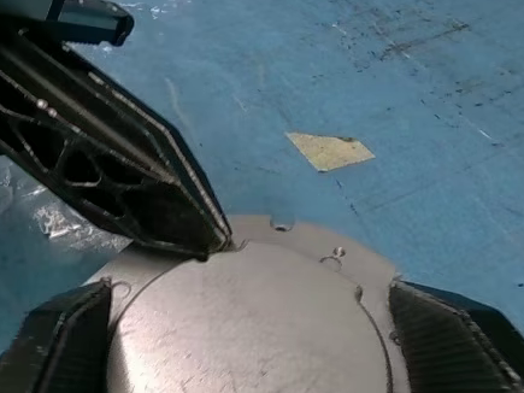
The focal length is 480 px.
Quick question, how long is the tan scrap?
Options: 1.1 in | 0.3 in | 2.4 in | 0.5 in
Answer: 1.1 in
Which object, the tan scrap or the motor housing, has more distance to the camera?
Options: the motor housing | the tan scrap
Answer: the tan scrap
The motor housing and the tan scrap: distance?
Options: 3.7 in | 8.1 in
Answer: 3.7 in
